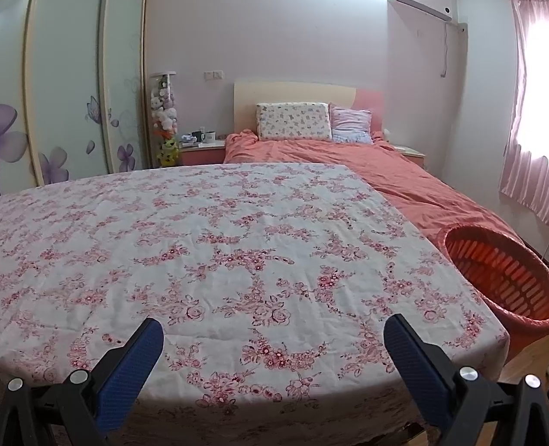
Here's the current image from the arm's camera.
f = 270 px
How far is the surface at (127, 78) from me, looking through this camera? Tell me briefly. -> Depth: 1.79 meters.
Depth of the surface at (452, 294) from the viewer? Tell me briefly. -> I'd say 0.25 meters.
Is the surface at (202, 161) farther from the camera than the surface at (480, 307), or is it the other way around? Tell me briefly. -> The surface at (202, 161) is further away.
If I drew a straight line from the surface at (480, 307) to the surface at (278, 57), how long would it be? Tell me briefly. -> 2.66 meters or so.
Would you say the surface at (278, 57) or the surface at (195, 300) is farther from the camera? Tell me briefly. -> The surface at (278, 57), it's more distant.
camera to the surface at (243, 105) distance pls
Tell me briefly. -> I'd say 2.35 meters.
